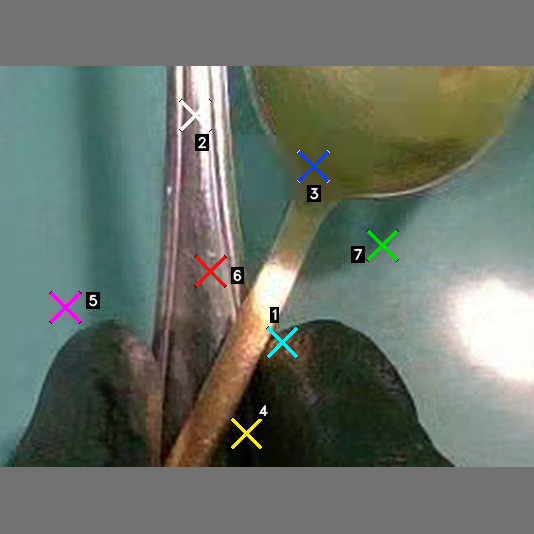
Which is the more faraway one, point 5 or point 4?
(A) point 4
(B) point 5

B

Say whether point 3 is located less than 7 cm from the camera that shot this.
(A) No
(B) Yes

A

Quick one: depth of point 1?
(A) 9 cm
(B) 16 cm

A

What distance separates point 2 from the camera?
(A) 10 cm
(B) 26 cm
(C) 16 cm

A

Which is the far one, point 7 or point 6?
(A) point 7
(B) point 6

A

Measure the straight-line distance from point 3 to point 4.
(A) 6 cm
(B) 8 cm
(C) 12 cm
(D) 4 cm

D

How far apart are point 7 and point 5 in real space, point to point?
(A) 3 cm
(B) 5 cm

B

